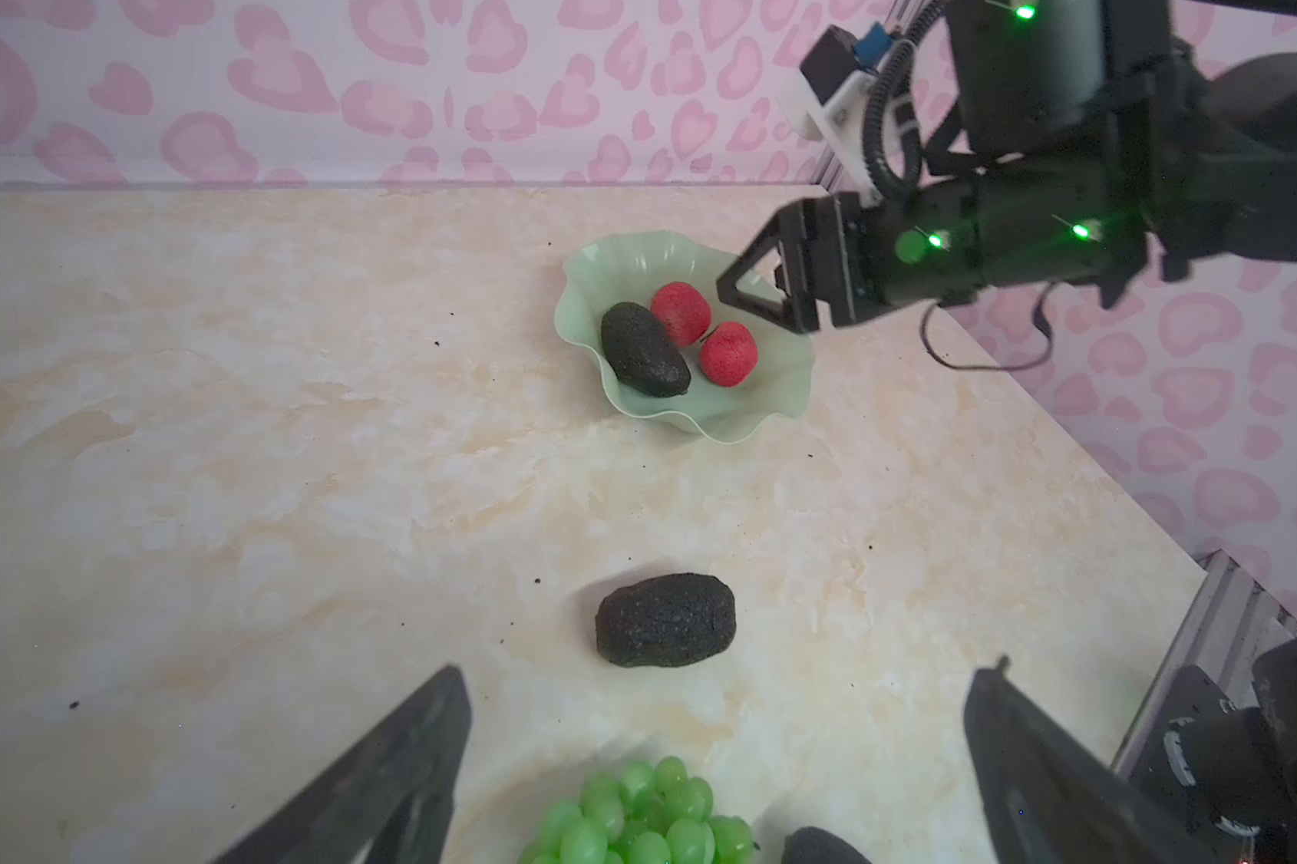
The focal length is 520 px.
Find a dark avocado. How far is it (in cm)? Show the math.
Pixel: (641, 354)
Endpoints: (611, 307), (669, 396)
Span in the image = sqrt((669 - 611)^2 + (396 - 307)^2) = 106 px
Actual span ≈ 8.5 cm
Depth = focal length * actual span / span in the image = 520 * 8.5 / 106 = 41.7 cm
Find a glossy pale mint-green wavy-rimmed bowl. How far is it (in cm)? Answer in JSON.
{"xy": [621, 267], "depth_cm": 47.1}
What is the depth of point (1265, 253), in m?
0.18
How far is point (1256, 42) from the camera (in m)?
0.50
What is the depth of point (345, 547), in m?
0.30
